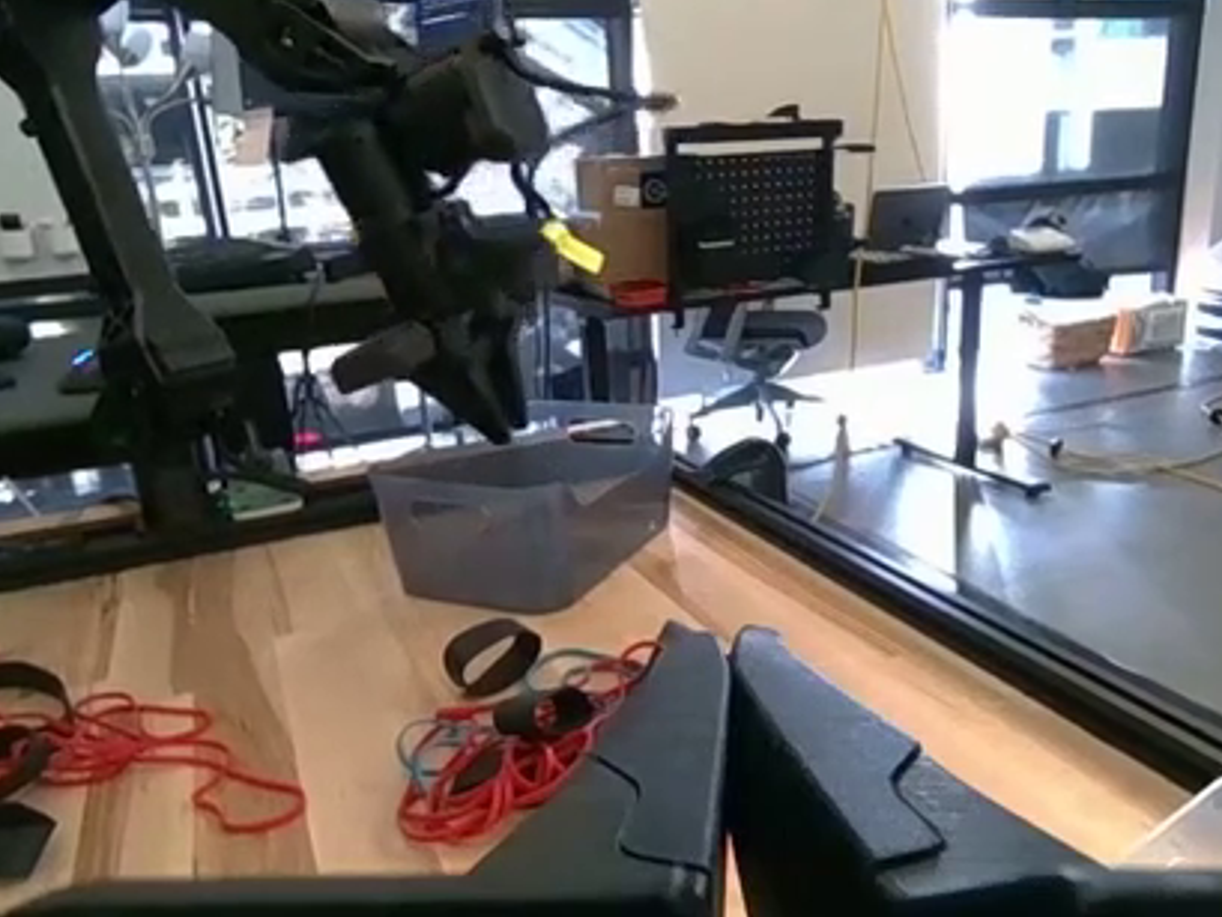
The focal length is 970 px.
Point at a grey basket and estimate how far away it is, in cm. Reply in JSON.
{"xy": [518, 518], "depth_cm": 55.0}
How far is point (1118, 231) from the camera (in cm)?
486.6
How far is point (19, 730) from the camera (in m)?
0.45
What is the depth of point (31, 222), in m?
2.70
